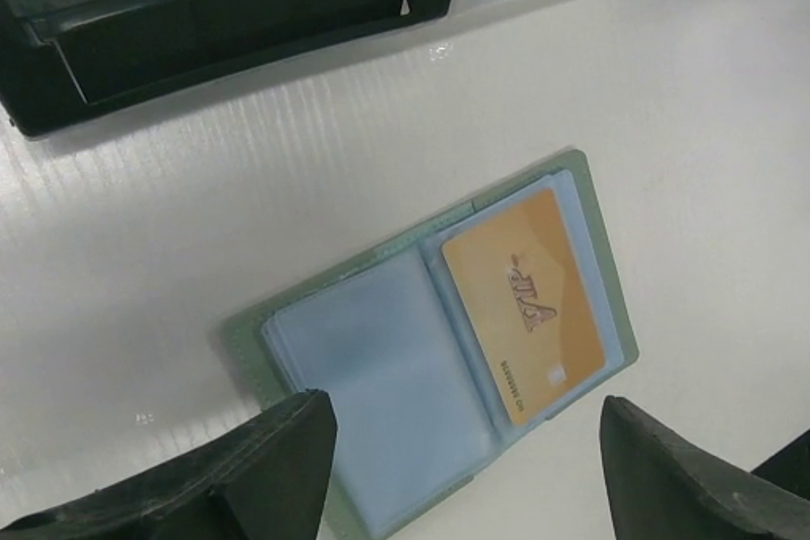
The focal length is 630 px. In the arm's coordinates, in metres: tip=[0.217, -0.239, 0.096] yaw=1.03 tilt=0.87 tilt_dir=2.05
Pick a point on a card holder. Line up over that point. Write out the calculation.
Card holder: pixel (367, 377)
Where the gripper would land: (328, 325)
Gap right in the image ≈ 0.015 m
Gap up in the image ≈ -0.020 m
Image right, in the arm's axes = (cos(yaw), sin(yaw)) = (cos(1.03), sin(1.03)) = (0.515, 0.857)
Image up, in the arm's axes = (-sin(yaw), cos(yaw)) = (-0.857, 0.515)
Move = gap right · image right + gap up · image up = 0.015 · (0.515, 0.857) + (-0.020) · (-0.857, 0.515) = (0.025, 0.003) m
Goal = tip + move = (0.217, -0.239) + (0.025, 0.003) = (0.242, -0.236) m
Distance to move = √(0.025² + 0.003²) = 0.025 m
Lined up to begin with (within 0.02 m)? 0.025 ≥ 0.02, so no
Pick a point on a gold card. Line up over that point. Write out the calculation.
Gold card: pixel (524, 305)
Where the gripper would land: (328, 325)
Gap right in the image ≈ 0.082 m
Gap up in the image ≈ 0.001 m
Image right, in the arm's axes = (cos(yaw), sin(yaw)) = (cos(1.03), sin(1.03)) = (0.515, 0.857)
Image up, in the arm's axes = (-sin(yaw), cos(yaw)) = (-0.857, 0.515)
Move = gap right · image right + gap up · image up = 0.082 · (0.515, 0.857) + 0.001 · (-0.857, 0.515) = (0.041, 0.071) m
Goal = tip + move = (0.217, -0.239) + (0.041, 0.071) = (0.258, -0.168) m
Distance to move = √(0.041² + 0.071²) = 0.082 m
Lined up to begin with (within 0.02 m)? 0.082 ≥ 0.02, so no
